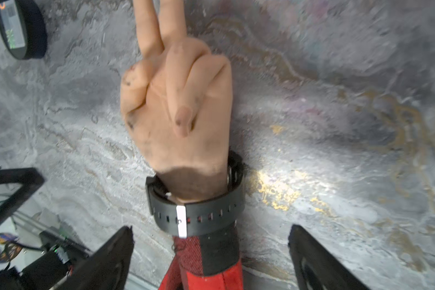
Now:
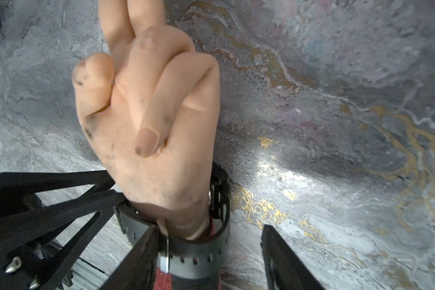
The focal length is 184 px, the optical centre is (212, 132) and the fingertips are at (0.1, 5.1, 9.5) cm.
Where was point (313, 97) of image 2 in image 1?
[314, 87]
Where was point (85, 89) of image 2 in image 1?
[131, 89]
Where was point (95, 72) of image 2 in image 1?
[141, 73]
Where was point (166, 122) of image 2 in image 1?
[196, 102]
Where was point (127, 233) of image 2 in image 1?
[159, 218]
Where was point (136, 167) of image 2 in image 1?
[168, 149]
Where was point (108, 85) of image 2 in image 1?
[145, 86]
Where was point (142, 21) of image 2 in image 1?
[171, 37]
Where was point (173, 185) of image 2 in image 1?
[199, 159]
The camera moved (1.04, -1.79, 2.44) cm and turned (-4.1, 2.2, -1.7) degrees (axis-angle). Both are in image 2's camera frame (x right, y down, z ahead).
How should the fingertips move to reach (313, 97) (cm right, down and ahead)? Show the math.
Match in image 1: (314, 87)
Lens distortion: small, but non-square pixels can throw off triangulation
Estimated depth ≈ 10.7 cm
Right of the camera = (x - centre x) * depth / focal length = (313 - 212) * 10.7 / 184 = 5.9 cm
Down from the camera = (y - centre y) * depth / focal length = (97 - 132) * 10.7 / 184 = -2.0 cm
Offset = (right, down, depth) - fingertips = (5.9, -2.0, 10.7) - (0.1, 5.1, 9.5) = (5.8, -7.1, 1.2) cm
Between the fingers? no
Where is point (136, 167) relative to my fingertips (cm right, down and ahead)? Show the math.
Match in image 1: (168, 149)
Lens distortion: small
Without the rotation = (168, 149) rotated by (4.1, -2.2, 1.7) degrees = (160, 134)
Shift in y = 134 - 167 = -33 px
Pixels from centre = 134 - 132 = 2 px
Depth = (focal length * move down - pixels from centre * move ahead) / shift = (184 * (-1.79) - 2 * 2.44) / (-33) = (-329.36 - 4.88) / (-33) = -334.24 / (-33) = 10.1 cm
Right of the camera = (x - centre x) * depth / focal length = (136 - 212) * 10.1 / 184 = -4.2 cm
Down from the camera = (y - centre y) * depth / focal length = (167 - 132) * 10.1 / 184 = 1.9 cm
Offset = (right, down, depth) - fingertips = (-4.2, 1.9, 10.1) - (0.1, 5.1, 9.5) = (-4.3, -3.2, 0.6) cm
Between the fingers? no
